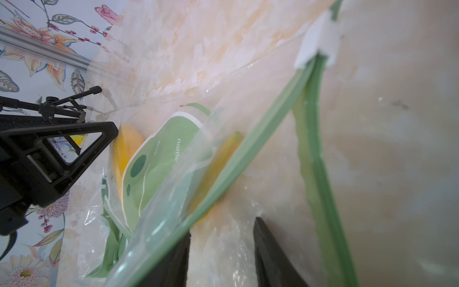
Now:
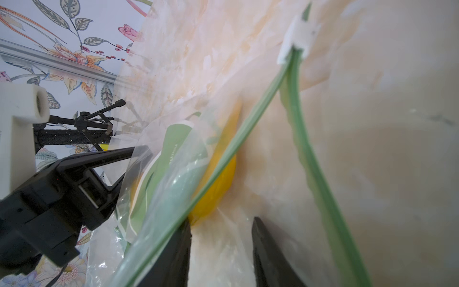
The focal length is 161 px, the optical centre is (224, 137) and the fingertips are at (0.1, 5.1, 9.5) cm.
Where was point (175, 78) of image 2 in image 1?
[162, 65]
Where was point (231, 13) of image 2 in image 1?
[225, 5]
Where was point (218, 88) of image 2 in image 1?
[210, 76]
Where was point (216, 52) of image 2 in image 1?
[208, 41]
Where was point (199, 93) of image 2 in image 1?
[189, 80]
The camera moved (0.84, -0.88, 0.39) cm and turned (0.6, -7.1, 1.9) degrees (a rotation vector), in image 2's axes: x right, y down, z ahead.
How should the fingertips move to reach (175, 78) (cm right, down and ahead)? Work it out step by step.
Same point in image 1: (162, 65)
Lens distortion: small
With the camera's turn undone = (162, 65) rotated by (-0.6, 7.1, -1.9) degrees = (182, 71)
Shift in x = 182 - 175 = 7 px, too small to triangulate
Depth: about 21.0 cm
Right of the camera: about -6.3 cm
Down from the camera: about -7.2 cm
Offset = (right, down, depth) - fingertips = (-6.3, -7.2, 21.0) - (0.1, 5.1, 9.5) = (-6.4, -12.3, 11.5) cm
Would closing now pinch that exact spot? no
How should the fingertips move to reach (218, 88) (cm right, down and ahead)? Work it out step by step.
Same point in image 1: (210, 76)
Lens distortion: small, but non-square pixels can throw off triangulation
Depth: about 14.2 cm
Right of the camera: about -0.5 cm
Down from the camera: about -4.0 cm
Offset = (right, down, depth) - fingertips = (-0.5, -4.0, 14.2) - (0.1, 5.1, 9.5) = (-0.6, -9.1, 4.7) cm
Would closing now pinch that exact spot? no
